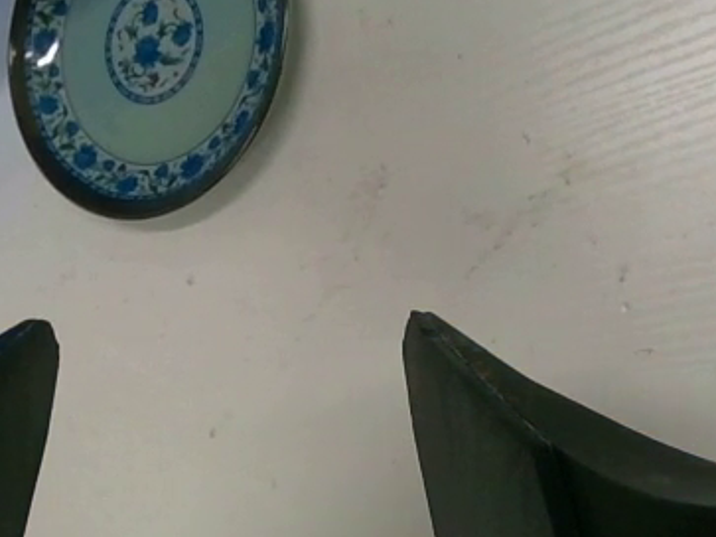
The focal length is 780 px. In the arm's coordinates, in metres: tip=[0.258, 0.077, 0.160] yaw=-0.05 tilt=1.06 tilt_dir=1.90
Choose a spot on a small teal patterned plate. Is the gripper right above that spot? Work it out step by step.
Small teal patterned plate: at (148, 22)
Going straight down, the gripper lands at: (466, 309)
Error right in the image ≈ -0.129 m
Error up in the image ≈ 0.122 m
Image right, in the arm's axes = (cos(yaw), sin(yaw)) = (cos(-0.05), sin(-0.05)) = (0.999, -0.050)
Image up, in the arm's axes = (-sin(yaw), cos(yaw)) = (0.050, 0.999)
Move = error right × image right + error up × image up = -0.129 × (0.999, -0.050) + 0.122 × (0.050, 0.999) = (-0.123, 0.128) m
New position = tip + move = (0.258, 0.077) + (-0.123, 0.128) = (0.135, 0.205) m
Length of the move = √((-0.123)² + 0.128²) = 0.178 m
Lined up (within 0.02 m)? 0.178 ≥ 0.02, so no
